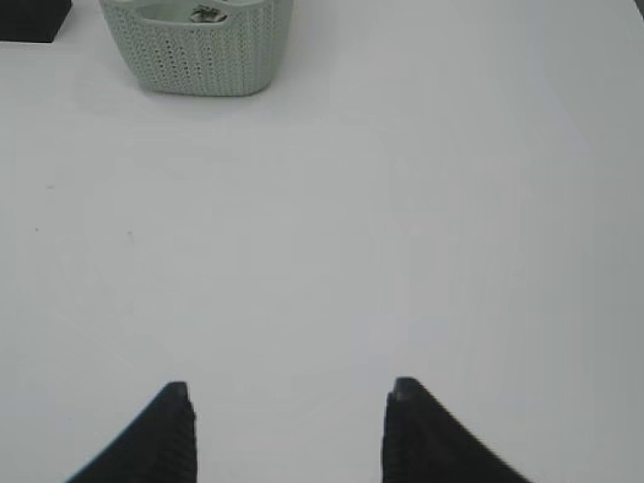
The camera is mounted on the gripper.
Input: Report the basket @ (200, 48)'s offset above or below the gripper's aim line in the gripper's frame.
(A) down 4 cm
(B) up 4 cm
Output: (B) up 4 cm
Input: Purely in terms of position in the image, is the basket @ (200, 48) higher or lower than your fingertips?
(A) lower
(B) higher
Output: (B) higher
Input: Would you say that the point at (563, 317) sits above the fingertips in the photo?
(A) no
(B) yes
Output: (B) yes
